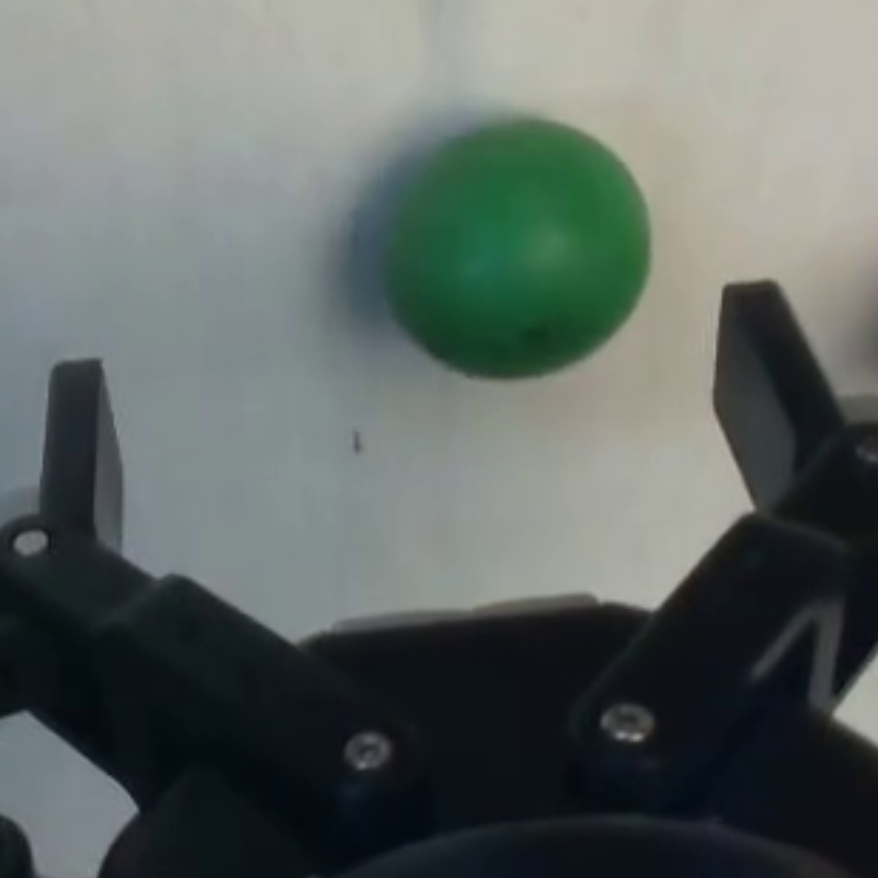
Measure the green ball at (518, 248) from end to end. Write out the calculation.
True size ≈ 4.2 cm
Edge pixels: (387, 248), (649, 248)
Size in pixels = 649 - 387 = 262 px
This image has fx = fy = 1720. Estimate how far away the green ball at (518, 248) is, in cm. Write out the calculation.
Depth = focal length × true size / size in pixels = 1720 × 4.2 / 262 = 27.6 cm
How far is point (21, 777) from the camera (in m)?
0.390
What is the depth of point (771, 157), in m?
0.312
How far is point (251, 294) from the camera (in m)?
0.323
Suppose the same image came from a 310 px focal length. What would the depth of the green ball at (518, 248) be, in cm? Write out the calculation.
Depth = focal length × true size / size in pixels = 310 × 4.2 / 262 = 5.0 cm
